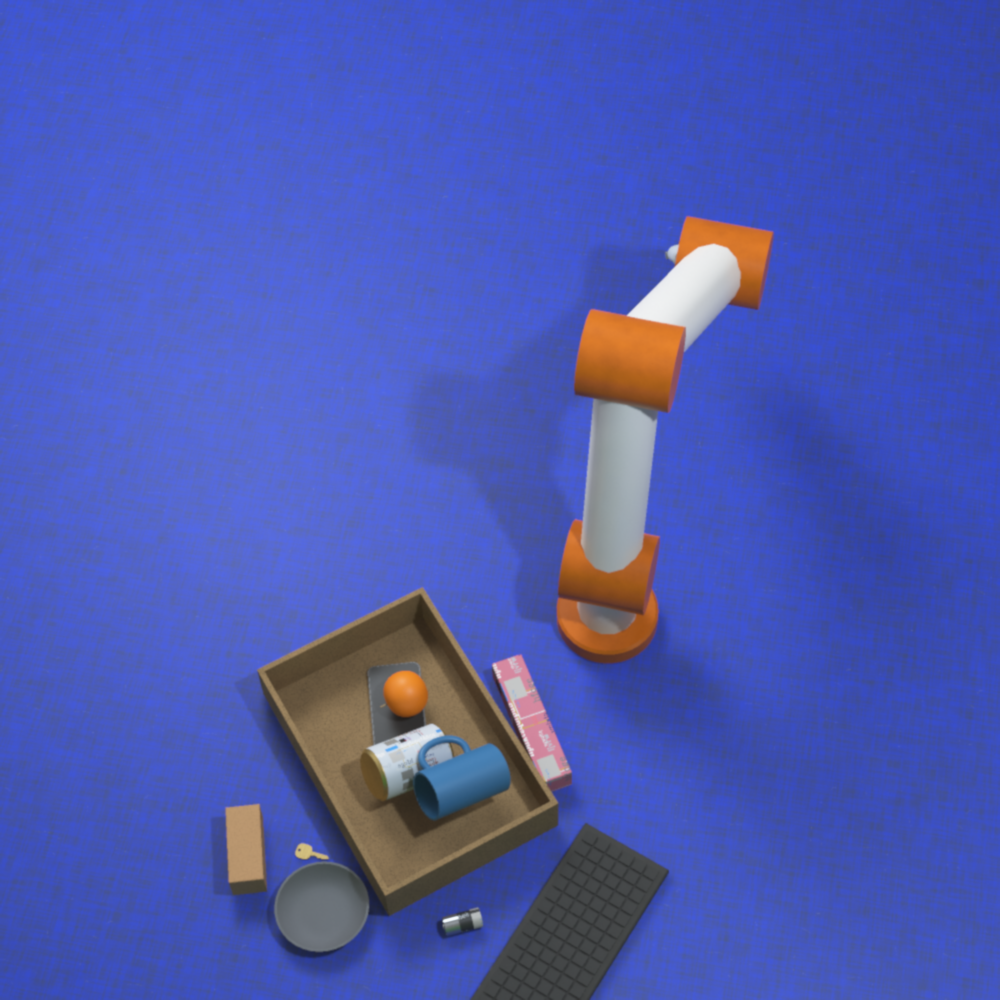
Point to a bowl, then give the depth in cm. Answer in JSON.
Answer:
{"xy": [321, 906], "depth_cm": 290.5}

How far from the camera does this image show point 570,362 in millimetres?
3362

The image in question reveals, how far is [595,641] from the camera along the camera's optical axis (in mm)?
3068

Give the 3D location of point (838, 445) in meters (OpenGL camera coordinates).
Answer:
(0.507, 0.082, -3.272)

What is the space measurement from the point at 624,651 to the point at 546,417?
431 mm

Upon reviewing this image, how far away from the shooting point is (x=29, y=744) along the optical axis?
9.984ft

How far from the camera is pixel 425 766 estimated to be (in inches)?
114.40

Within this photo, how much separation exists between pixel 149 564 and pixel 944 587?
1153mm

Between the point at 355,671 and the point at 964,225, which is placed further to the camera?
the point at 964,225

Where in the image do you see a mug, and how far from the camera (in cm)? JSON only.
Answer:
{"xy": [459, 778], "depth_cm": 287.7}

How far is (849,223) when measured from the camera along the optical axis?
3491 millimetres

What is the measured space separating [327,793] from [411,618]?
0.317 meters

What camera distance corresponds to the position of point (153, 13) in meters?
3.764

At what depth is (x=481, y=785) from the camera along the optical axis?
289.0 cm

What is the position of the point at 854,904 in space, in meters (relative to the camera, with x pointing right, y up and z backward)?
(0.470, -0.536, -2.894)

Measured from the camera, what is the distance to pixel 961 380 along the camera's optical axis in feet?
10.919

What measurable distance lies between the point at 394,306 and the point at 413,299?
0.106 feet

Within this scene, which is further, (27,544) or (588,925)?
(27,544)

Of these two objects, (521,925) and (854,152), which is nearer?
(521,925)
